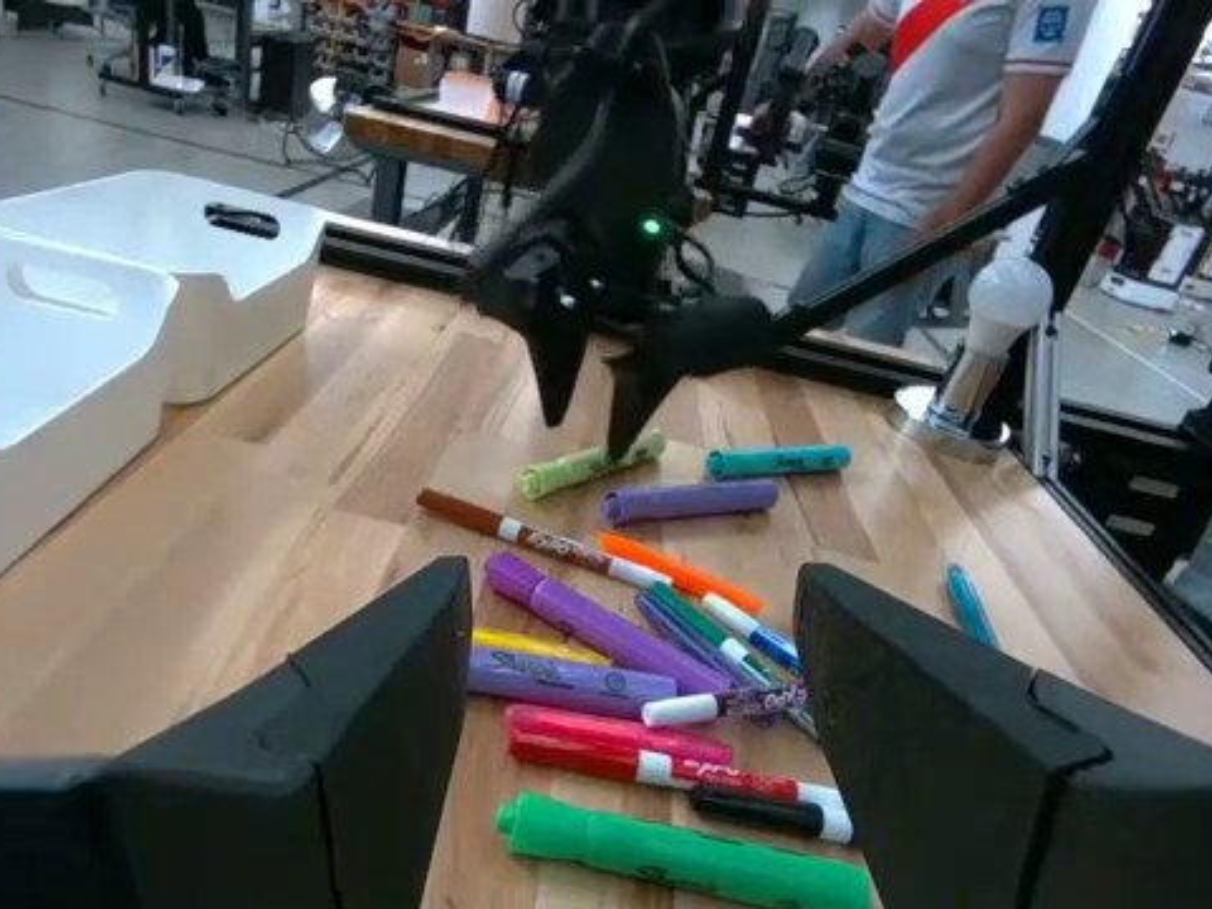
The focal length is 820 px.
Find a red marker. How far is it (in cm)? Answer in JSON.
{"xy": [635, 766], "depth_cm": 28.9}
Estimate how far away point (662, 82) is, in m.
0.337
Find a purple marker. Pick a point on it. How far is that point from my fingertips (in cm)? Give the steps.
Where the fingertips would meet: at (651, 605), depth ≈ 11.0 cm
Purple marker: at (523, 584), depth ≈ 36.8 cm
Forward = object depth - fingertip depth = 36.8 - 11.0 = 25.8 cm
Right of the fingertips ≈ -3.3 cm
Down from the fingertips ≈ 3.6 cm
Distance = √(forward² + right² + down²) = √(25.8² + (-3.3)² + 3.6²) = 26.3 cm
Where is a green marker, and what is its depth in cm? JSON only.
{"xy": [713, 869], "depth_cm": 25.4}
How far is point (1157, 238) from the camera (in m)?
3.823
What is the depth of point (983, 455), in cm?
66.8
